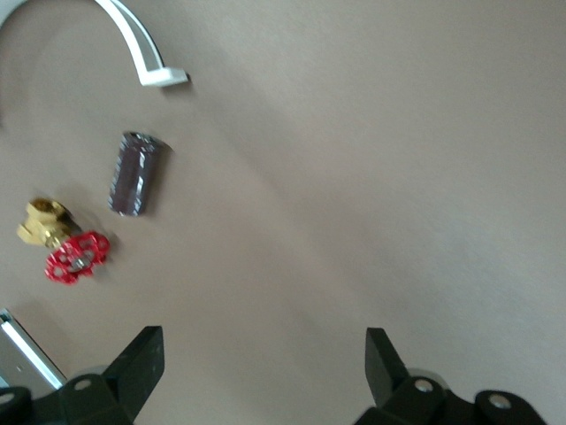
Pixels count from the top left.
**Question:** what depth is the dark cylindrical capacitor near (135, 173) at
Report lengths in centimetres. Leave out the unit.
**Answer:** 26.2

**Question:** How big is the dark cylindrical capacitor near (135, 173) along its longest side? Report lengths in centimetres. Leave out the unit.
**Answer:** 6.6

